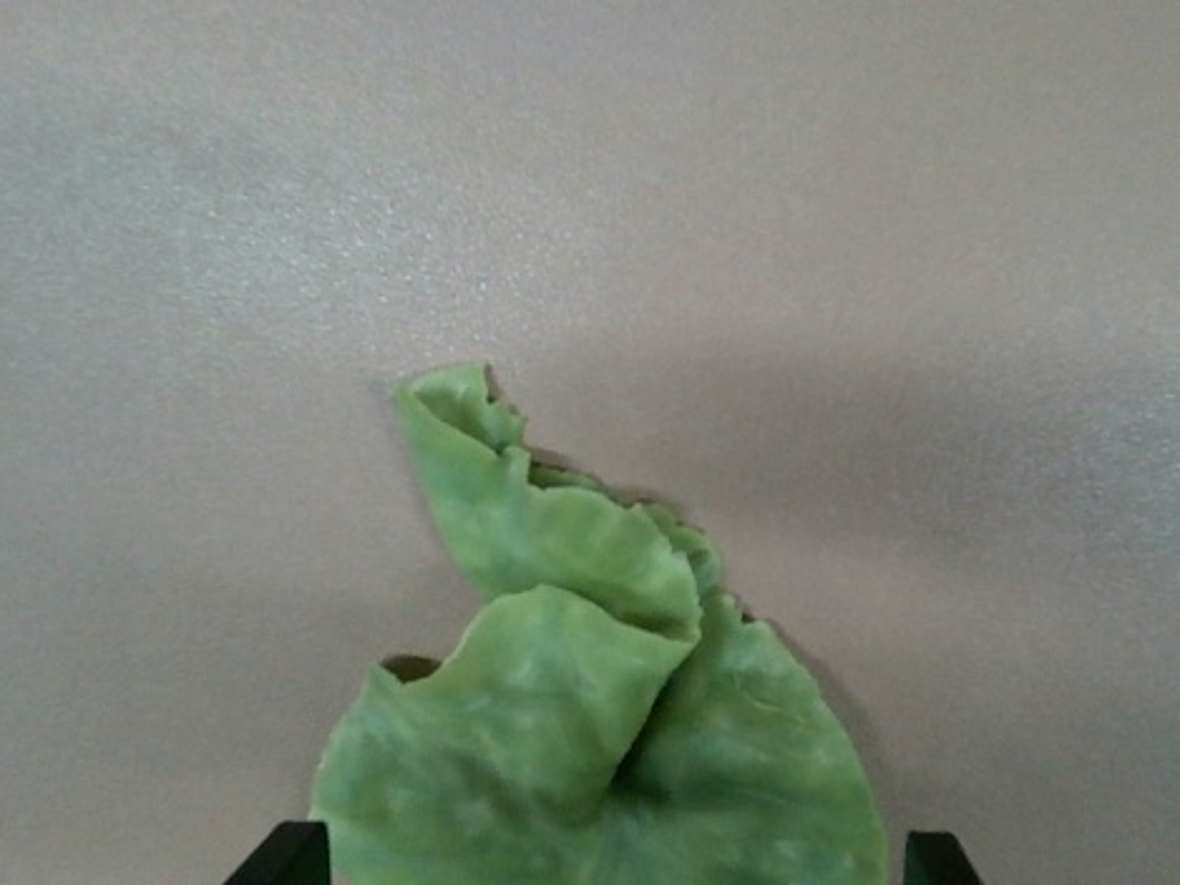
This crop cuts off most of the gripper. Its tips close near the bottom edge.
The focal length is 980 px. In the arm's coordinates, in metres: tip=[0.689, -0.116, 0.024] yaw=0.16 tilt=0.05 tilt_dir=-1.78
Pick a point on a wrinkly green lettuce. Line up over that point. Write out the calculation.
Wrinkly green lettuce: at (607, 823)
Spot straight below the gripper: (628, 815)
Offset right in the picture ≈ -0.004 m
Offset up in the picture ≈ -0.001 m
Picture right, in the arm's axes = (cos(yaw), sin(yaw)) = (cos(0.16), sin(0.16)) = (0.987, 0.159)
Picture up, in the arm's axes = (-sin(yaw), cos(yaw)) = (-0.159, 0.987)
Move = offset right × picture right + offset up × picture up = -0.004 × (0.987, 0.159) + (-0.001) × (-0.159, 0.987) = (-0.004, -0.002) m
Target = tip + move = (0.689, -0.116) + (-0.004, -0.002) = (0.685, -0.118) m
Length of the move = √((-0.004)² + (-0.002)²) = 0.004 m
Lined up before moving (within 0.02 m)? 0.004 < 0.02, so yes
